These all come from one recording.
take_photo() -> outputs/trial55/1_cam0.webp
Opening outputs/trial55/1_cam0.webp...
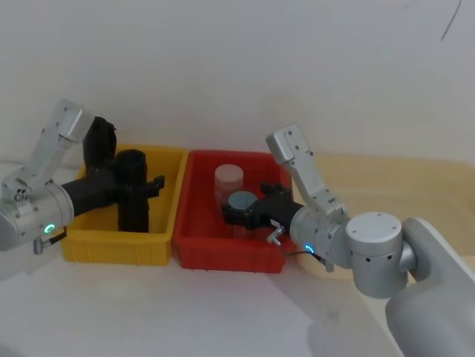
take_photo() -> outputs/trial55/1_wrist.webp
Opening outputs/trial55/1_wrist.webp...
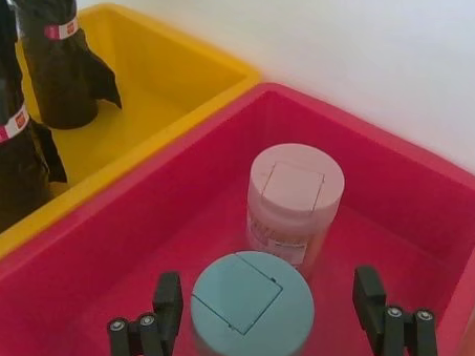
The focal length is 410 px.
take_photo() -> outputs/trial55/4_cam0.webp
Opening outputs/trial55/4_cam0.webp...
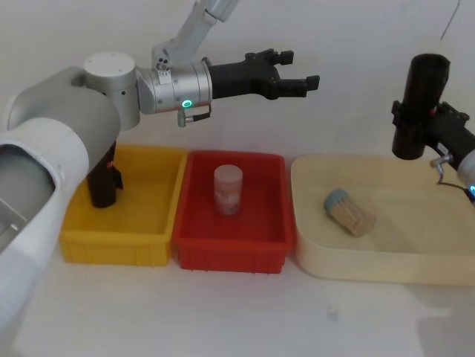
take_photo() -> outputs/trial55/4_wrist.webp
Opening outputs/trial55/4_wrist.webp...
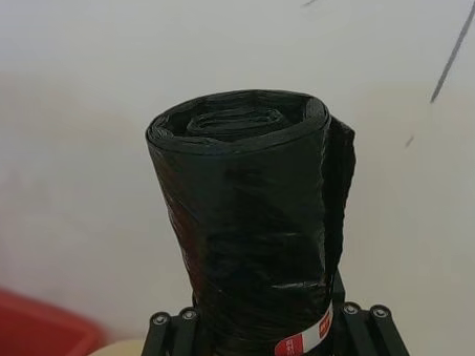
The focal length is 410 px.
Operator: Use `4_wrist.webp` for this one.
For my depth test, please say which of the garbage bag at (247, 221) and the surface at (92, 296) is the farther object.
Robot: surface at (92, 296)
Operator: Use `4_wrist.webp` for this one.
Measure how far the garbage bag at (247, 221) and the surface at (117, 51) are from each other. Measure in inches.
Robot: 9
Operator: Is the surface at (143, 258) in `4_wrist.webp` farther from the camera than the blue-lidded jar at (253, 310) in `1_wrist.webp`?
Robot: yes
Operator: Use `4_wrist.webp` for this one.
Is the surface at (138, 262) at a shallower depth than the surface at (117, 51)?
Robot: no
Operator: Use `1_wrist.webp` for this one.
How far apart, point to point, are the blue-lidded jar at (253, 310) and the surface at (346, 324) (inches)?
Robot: 4
